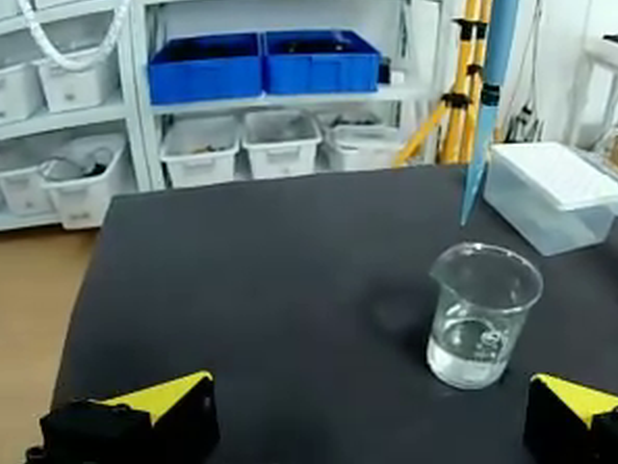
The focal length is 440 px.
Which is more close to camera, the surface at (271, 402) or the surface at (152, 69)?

surface at (271, 402)

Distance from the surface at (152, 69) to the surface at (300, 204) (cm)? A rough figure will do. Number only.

124

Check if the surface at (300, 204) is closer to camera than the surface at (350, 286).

No.

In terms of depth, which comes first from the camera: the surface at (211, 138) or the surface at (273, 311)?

surface at (273, 311)

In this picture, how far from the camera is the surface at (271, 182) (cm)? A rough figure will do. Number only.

52

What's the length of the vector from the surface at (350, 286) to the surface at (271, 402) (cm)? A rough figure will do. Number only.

13

